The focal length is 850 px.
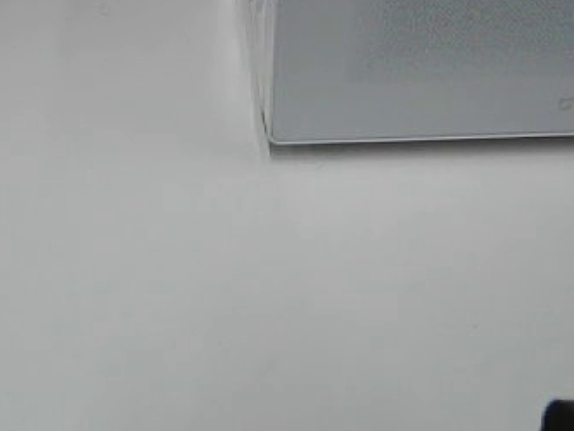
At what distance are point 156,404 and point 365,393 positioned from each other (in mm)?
91

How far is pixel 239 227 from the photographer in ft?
1.44

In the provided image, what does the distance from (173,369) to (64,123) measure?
0.19 metres

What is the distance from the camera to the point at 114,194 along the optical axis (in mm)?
453

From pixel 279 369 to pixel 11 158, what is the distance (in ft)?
0.67

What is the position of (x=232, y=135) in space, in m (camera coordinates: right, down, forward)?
(-0.031, -0.045, 0.486)

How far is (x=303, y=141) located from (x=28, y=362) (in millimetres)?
184

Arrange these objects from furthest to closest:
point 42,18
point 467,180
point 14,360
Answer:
point 42,18, point 467,180, point 14,360

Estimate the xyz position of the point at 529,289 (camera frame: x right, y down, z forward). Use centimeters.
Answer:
(11.2, 3.5, 40.9)

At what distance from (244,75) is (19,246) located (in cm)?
18.0

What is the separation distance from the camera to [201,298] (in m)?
0.41

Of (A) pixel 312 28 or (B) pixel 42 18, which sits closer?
(A) pixel 312 28

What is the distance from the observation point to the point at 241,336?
0.39 metres

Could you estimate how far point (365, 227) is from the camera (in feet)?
1.43

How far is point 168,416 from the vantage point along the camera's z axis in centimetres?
36.0

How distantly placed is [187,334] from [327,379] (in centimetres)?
6.7

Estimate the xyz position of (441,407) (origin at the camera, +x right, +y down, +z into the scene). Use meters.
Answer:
(0.065, 0.081, 0.369)

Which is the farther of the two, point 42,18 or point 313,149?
point 42,18

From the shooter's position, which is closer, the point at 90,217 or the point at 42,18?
the point at 90,217

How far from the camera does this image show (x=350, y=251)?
429 mm

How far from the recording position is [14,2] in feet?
1.89

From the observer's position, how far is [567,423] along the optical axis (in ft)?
0.38

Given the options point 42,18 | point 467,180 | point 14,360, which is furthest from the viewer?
point 42,18
